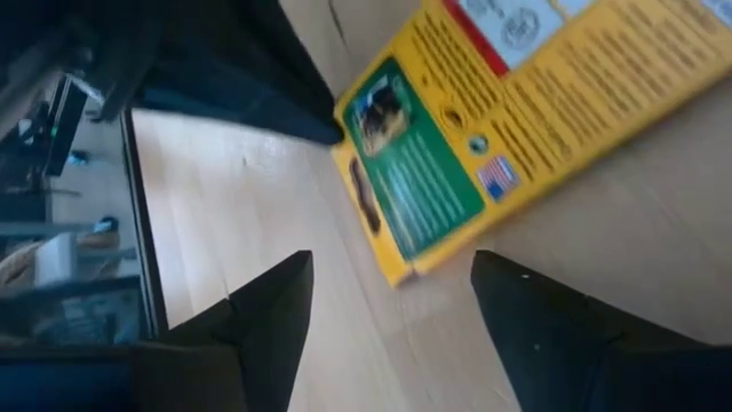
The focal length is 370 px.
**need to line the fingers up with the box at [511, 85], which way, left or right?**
right

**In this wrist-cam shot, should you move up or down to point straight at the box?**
up

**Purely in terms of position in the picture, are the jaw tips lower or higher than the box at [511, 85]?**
lower

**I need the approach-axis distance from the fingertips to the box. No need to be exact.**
7 mm

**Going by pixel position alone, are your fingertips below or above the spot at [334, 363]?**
above

